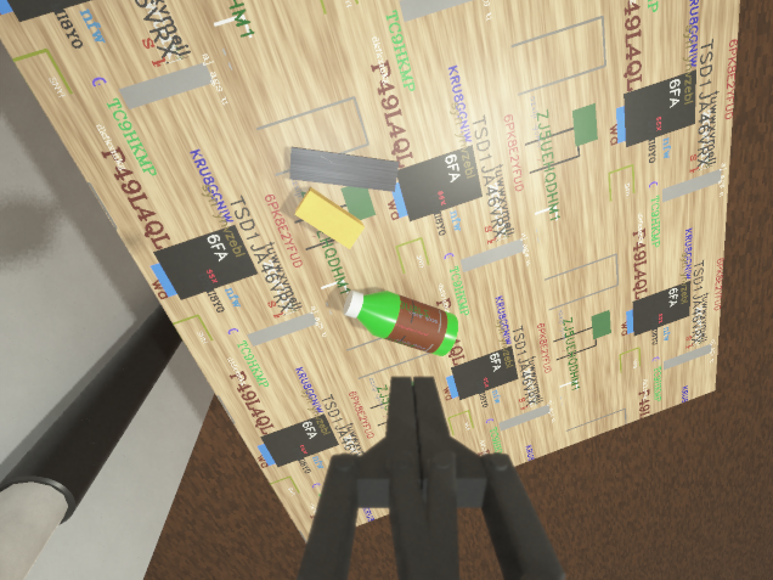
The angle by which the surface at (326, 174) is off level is 0 degrees.
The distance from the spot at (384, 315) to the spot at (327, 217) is 12.3 centimeters.
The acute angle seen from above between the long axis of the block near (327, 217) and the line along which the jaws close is 36 degrees.
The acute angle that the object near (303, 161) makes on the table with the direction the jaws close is 8 degrees.
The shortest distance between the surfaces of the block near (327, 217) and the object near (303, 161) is 0.6 centimeters.
